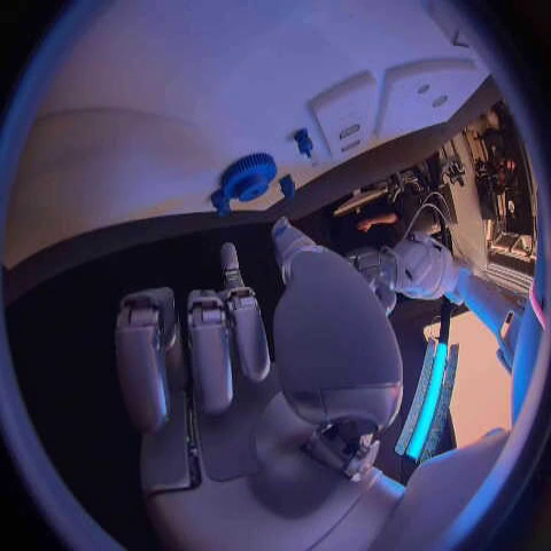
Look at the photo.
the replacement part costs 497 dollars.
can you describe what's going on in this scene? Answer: a grey robot hand is held out near a pale surface with a few blue plastic parts on it, including a toothed wheel. another robot arm is visible on the right, near a glowing cyan strip, and the background there looks cluttered. the whole view is round and warped, like through a fisheye lens.
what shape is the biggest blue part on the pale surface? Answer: round, with a toothed edge
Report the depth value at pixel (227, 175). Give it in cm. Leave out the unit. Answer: 13
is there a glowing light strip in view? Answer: yes, there is
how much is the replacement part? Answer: 497 dollars
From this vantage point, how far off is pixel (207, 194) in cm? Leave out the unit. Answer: 16
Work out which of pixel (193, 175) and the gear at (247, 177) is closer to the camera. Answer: pixel (193, 175)
